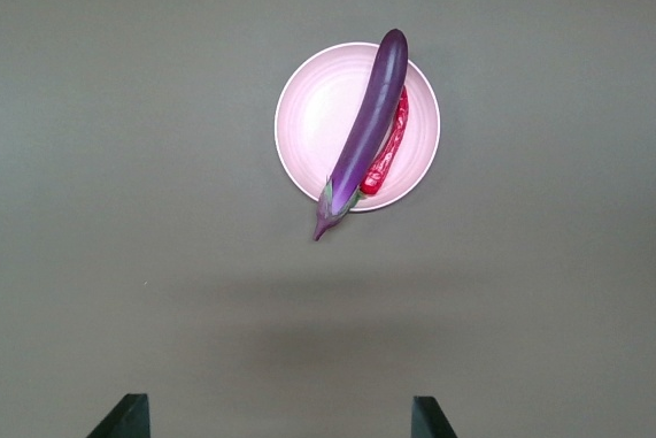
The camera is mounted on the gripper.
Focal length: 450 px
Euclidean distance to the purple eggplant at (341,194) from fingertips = 36 cm
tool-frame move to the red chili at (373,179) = right 9 cm; up 10 cm; forward 38 cm
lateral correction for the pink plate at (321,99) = right
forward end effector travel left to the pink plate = 40 cm
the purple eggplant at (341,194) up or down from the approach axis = up
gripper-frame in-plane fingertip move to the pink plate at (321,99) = right 2 cm; up 20 cm
